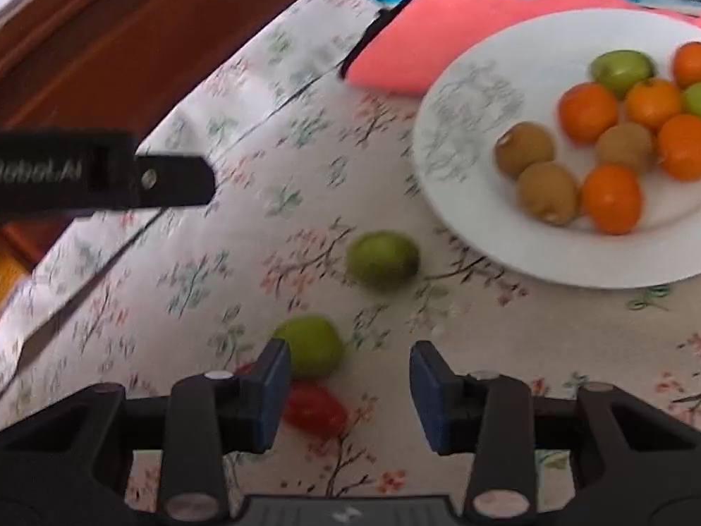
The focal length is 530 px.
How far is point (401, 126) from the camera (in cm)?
32.2
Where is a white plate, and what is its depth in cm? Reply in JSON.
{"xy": [515, 77], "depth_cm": 29.3}
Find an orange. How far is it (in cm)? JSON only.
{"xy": [608, 195], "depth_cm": 19.8}
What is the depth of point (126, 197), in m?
0.12
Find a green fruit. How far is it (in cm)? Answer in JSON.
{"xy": [315, 341], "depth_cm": 21.1}
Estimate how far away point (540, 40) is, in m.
0.30
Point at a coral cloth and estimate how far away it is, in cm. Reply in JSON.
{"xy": [417, 39], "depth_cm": 33.6}
